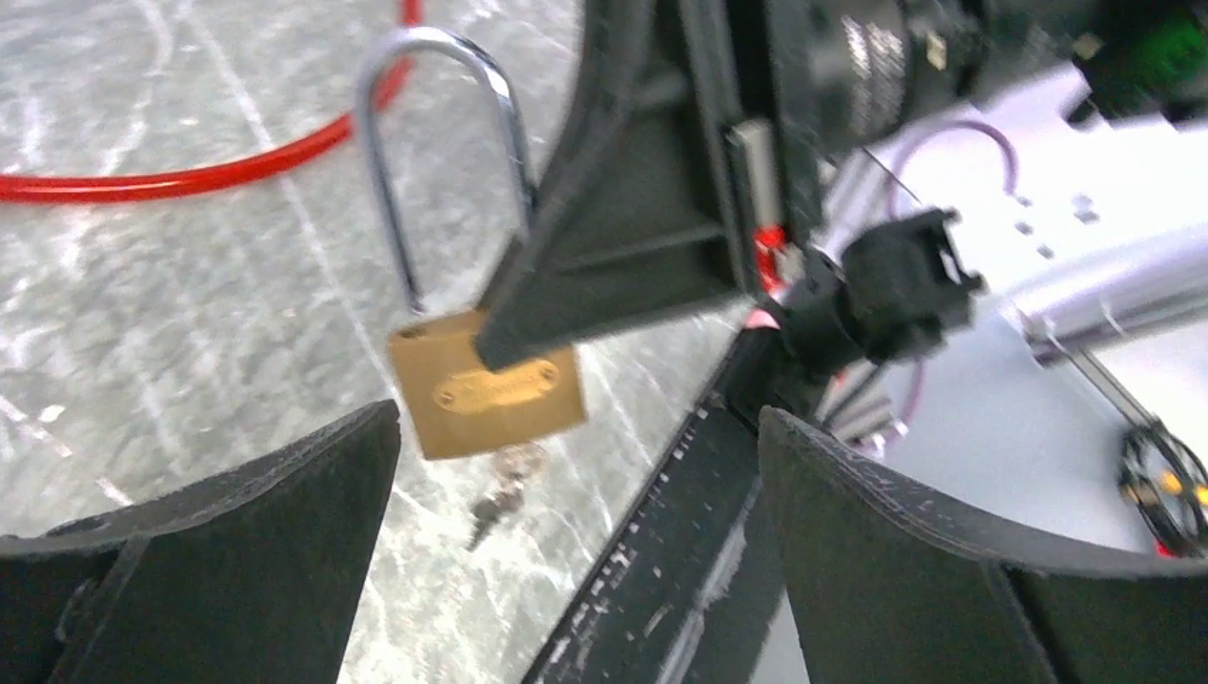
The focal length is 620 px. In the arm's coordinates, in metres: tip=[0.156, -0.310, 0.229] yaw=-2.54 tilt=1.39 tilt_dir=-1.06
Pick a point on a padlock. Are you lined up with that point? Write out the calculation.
Padlock: pixel (480, 409)
Spot straight below the gripper: (408, 548)
Gap right in the picture: about -0.011 m (measured parallel to the ground, though from here the point appears right of the landing spot)
Gap up in the picture: about 0.017 m
Picture right, in the arm's axes = (cos(yaw), sin(yaw)) = (cos(-2.54), sin(-2.54)) = (-0.824, -0.566)
Picture up, in the arm's axes = (-sin(yaw), cos(yaw)) = (0.566, -0.824)
Move = gap right * picture right + gap up * picture up = -0.011 * (-0.824, -0.566) + 0.017 * (0.566, -0.824) = (0.019, -0.008) m
Goal = tip + move = (0.156, -0.310) + (0.019, -0.008) = (0.175, -0.318) m
Distance to move = sqrt(0.019^2 + (-0.008)^2) = 0.021 m
Lined up (within 0.02 m)? 0.021 >= 0.02, so no
